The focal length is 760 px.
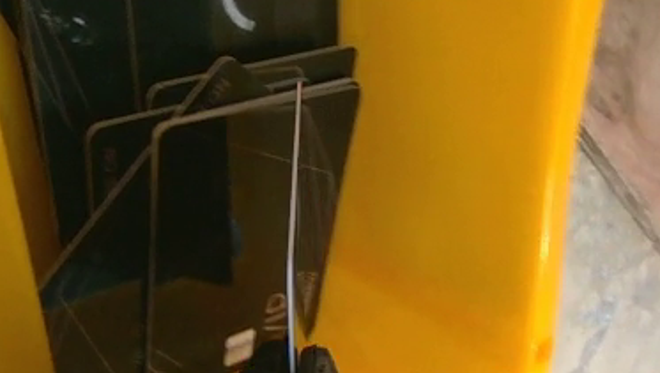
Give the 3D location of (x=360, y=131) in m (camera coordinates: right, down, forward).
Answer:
(0.007, -0.013, 0.186)

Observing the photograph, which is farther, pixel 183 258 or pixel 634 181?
pixel 634 181

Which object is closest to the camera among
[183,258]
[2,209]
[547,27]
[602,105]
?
[2,209]

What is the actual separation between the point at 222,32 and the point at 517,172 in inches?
2.68

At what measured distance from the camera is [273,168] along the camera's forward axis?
6.78 inches

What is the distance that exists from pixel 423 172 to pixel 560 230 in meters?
0.03

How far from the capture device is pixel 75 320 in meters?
0.16

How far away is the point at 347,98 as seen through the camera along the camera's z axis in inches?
7.04

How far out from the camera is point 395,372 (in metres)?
0.20

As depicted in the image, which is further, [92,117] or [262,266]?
[262,266]

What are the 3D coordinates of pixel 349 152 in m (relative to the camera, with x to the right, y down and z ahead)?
(0.005, -0.008, 0.189)

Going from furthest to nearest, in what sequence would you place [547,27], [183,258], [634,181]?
[634,181] → [183,258] → [547,27]

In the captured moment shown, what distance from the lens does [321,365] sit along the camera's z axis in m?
0.13

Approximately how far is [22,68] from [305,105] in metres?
0.06

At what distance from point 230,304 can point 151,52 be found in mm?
62

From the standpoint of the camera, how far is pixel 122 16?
5.79 inches

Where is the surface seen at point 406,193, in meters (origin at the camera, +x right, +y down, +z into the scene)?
(0.018, 0.002, 0.181)

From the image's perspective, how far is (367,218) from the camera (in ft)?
0.63

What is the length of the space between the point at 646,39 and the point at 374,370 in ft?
0.54

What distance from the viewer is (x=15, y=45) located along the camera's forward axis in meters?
0.14

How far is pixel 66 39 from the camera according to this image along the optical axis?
5.54 inches

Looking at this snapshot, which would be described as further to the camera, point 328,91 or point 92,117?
point 328,91

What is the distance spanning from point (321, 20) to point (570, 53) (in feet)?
0.20
